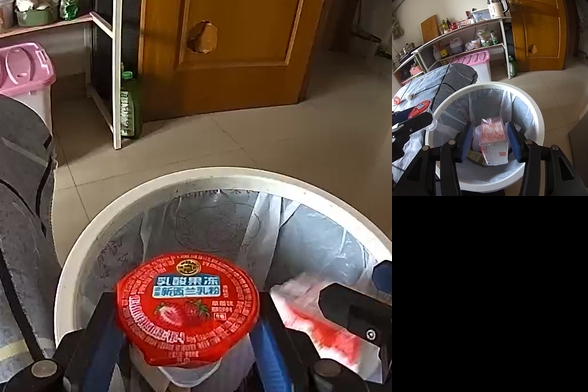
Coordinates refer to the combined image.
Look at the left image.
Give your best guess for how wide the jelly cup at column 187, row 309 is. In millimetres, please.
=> I'd estimate 46 millimetres.
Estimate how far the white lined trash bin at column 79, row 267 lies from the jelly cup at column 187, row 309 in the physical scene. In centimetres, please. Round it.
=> Roughly 11 centimetres.
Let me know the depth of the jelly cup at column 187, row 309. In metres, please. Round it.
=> The depth is 0.11 metres.
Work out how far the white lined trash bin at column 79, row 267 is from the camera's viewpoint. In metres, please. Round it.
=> Looks like 0.20 metres.
